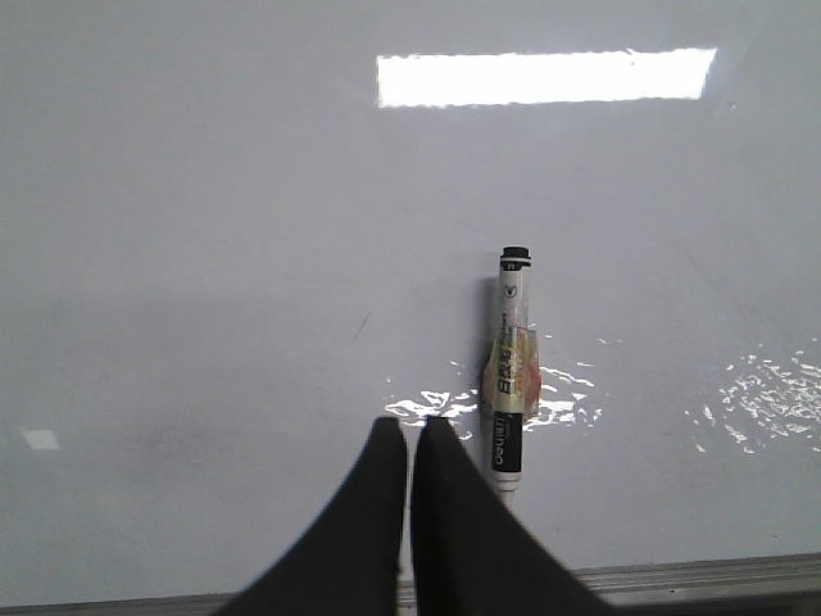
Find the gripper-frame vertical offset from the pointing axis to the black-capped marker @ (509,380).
Move the gripper 3 inches down.
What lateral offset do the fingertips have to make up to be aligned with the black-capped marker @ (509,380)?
Best guess: 2 inches to the right.
